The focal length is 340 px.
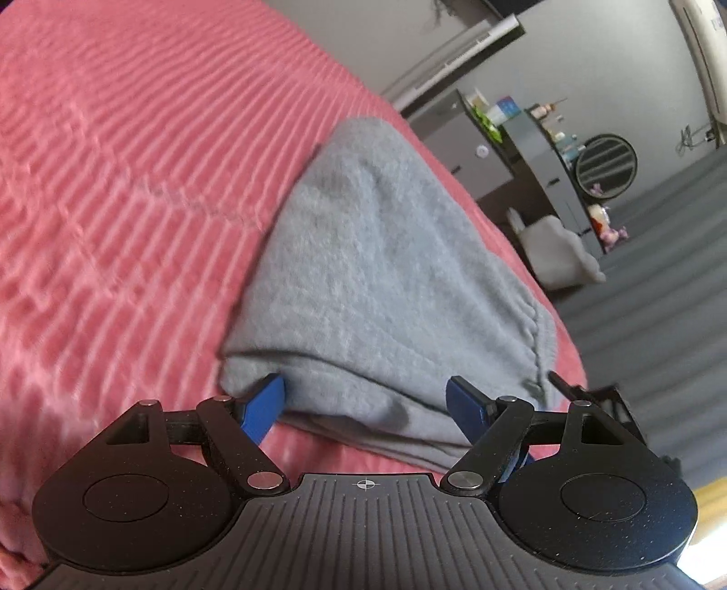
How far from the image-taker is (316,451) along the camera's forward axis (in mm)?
172

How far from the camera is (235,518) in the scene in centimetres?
5.0

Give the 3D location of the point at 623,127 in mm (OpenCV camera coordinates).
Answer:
(1418, -964, 1267)

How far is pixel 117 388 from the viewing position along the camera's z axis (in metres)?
0.111

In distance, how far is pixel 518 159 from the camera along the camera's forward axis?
134.5 cm

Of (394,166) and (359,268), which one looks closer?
(359,268)

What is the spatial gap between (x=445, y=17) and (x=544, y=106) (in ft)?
2.167

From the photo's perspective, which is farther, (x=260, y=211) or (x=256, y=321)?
(x=260, y=211)

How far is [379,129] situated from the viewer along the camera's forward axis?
24.7 cm

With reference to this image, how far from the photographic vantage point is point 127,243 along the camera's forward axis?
0.448ft

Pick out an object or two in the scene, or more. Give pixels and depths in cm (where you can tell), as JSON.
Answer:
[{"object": "grey cabinet", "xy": [459, 135], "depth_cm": 126.8}, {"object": "pink ribbed bedspread", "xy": [112, 180], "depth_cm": 13.7}, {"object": "round mirror", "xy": [607, 164]}, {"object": "white chair", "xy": [559, 253], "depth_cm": 134.7}]

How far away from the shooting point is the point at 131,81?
6.27 inches

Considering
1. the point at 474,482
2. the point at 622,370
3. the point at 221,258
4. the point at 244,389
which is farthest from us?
the point at 622,370

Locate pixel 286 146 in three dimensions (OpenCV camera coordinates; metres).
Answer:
(-0.067, -0.132, 0.259)

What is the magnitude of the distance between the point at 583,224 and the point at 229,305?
1.793 metres

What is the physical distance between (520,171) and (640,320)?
36.23 inches

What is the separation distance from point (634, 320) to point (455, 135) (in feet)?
3.942

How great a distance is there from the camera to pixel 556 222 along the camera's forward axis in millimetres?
1311
